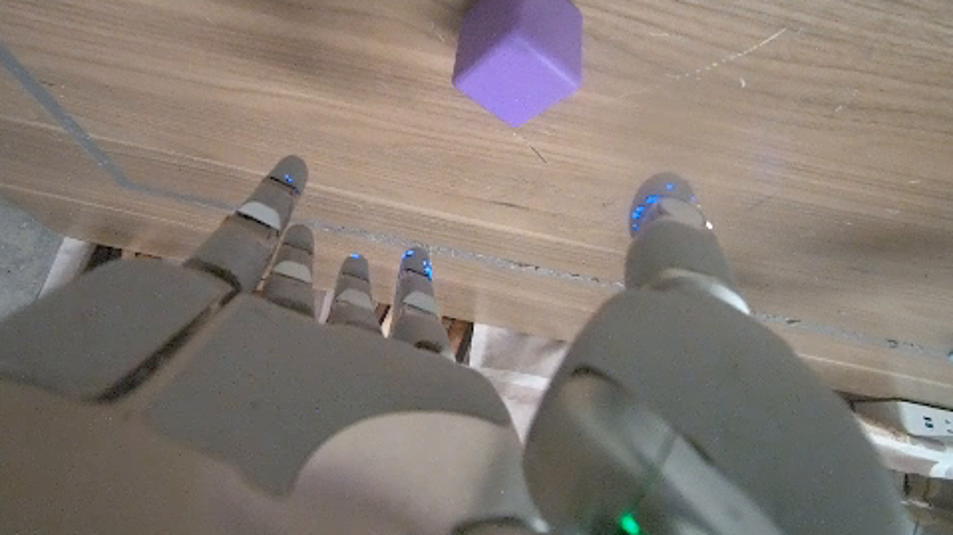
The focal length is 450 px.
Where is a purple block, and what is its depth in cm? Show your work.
Position in the image: (520, 40)
Opposite edges: (472, 99), (569, 2)
Size in the image = √((569 − 472)² + (99 − 2)²) = 137 px
True size ≈ 5.7 cm
Distance = focal length × true size / size in the image = 450 × 5.7 / 137 = 18.7 cm
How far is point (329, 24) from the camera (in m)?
0.236
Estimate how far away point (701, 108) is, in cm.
24.4
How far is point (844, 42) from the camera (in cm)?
19.8
